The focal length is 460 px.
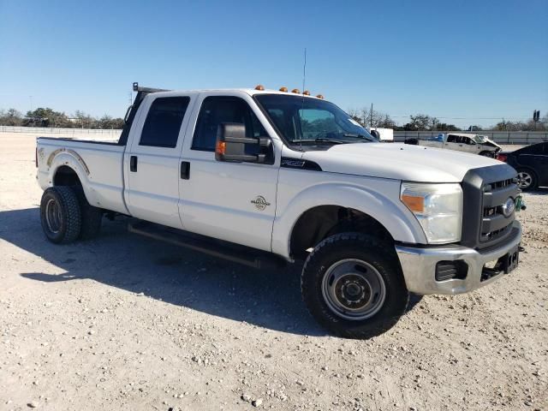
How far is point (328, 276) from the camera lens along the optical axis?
376cm

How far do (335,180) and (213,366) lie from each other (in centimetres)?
166

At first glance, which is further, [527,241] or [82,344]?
[527,241]

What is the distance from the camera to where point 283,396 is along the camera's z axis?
2.91 meters

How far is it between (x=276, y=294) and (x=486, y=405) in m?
2.22

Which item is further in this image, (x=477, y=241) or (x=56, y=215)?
(x=56, y=215)

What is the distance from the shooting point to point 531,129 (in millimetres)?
59312

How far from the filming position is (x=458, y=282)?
3375 mm

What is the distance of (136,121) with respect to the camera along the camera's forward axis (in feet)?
17.4

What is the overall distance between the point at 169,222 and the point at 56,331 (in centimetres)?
162

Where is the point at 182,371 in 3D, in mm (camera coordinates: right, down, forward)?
(-629, 1143, 3164)

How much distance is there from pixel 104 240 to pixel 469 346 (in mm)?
4916

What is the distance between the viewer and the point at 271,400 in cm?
287

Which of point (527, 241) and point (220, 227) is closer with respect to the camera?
point (220, 227)

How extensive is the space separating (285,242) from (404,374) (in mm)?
1409

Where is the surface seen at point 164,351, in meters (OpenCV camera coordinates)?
(-0.82, 1.09, 3.43)

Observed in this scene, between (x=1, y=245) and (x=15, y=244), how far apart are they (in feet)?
0.57

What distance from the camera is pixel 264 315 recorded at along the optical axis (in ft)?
13.6

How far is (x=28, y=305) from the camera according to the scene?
4152 mm

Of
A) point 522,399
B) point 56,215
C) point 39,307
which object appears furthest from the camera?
point 56,215

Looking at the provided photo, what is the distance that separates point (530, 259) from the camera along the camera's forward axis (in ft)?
19.3

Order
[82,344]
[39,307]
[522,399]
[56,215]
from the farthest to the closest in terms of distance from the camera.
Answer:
[56,215], [39,307], [82,344], [522,399]

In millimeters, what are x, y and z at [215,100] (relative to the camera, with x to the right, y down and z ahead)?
(-587, -1049, 4586)
